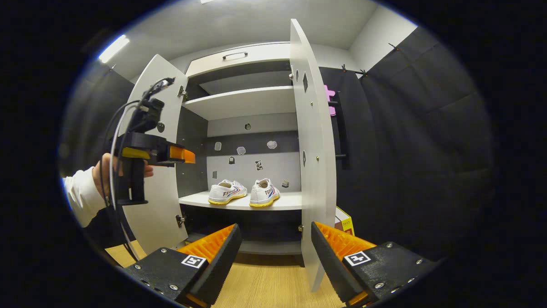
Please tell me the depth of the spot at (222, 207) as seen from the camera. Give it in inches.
18.5 inches
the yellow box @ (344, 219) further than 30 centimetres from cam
Yes
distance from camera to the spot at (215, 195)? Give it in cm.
45.7 centimetres
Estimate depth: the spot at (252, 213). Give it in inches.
28.0 inches
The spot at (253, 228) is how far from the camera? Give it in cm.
61.1 centimetres
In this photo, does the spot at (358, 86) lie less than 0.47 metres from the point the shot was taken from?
No
